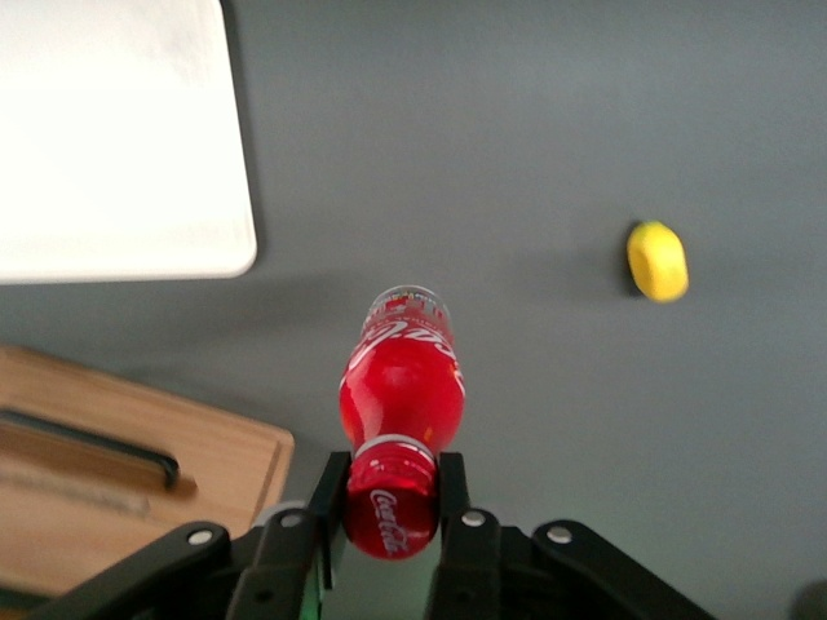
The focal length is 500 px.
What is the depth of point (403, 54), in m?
0.435
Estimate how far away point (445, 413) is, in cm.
17.7
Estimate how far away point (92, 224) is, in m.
0.476
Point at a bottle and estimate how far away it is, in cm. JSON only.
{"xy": [401, 390], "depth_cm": 17.2}
